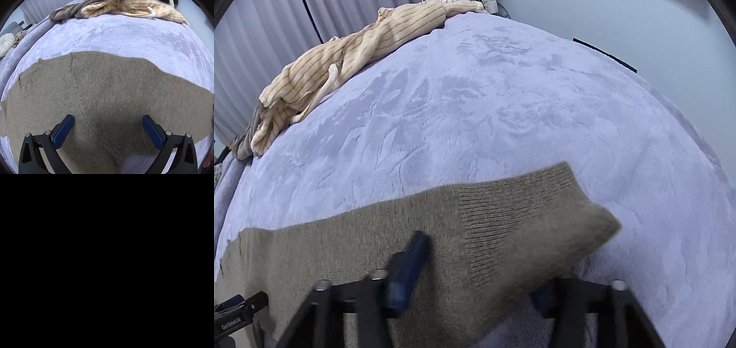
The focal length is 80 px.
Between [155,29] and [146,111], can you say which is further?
[155,29]

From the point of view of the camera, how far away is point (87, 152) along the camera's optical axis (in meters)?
0.092

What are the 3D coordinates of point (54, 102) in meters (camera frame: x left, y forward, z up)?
(0.092, 0.121, -0.018)

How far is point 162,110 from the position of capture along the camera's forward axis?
0.336 ft

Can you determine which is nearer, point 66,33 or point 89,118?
point 89,118

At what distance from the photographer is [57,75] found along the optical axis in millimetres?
134

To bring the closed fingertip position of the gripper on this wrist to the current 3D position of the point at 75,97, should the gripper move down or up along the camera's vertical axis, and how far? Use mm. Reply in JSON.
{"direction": "up", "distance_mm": 26}

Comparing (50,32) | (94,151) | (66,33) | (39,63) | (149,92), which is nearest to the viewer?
(94,151)

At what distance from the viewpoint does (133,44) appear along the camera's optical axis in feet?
0.457

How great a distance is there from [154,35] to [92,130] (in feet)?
0.788

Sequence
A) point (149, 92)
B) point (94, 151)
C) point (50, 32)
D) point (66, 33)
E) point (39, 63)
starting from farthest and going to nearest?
1. point (50, 32)
2. point (66, 33)
3. point (39, 63)
4. point (149, 92)
5. point (94, 151)

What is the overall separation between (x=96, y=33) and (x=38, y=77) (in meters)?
0.171

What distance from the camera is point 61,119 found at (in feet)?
0.368

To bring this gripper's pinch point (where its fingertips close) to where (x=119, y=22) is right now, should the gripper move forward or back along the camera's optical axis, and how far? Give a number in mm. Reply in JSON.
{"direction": "forward", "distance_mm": 28}

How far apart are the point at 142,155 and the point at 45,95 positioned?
0.631 ft

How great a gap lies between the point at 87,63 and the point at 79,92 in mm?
51

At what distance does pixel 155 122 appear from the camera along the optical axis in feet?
0.321

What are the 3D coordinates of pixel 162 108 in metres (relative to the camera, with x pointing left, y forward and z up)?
(-0.083, 0.103, -0.026)

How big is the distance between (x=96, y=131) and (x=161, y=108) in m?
0.101

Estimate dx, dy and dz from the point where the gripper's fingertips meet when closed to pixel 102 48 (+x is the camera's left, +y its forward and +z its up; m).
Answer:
(0.009, 0.013, 0.117)

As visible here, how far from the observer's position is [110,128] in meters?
0.101

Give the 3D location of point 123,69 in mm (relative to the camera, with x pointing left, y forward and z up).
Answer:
(-24, 126, 34)

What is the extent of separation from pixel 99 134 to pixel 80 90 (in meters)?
0.072

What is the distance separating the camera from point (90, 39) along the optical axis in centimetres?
15.5

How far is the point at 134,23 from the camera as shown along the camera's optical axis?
0.156 metres

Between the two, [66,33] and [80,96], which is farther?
[66,33]

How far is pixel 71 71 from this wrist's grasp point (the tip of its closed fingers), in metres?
0.093
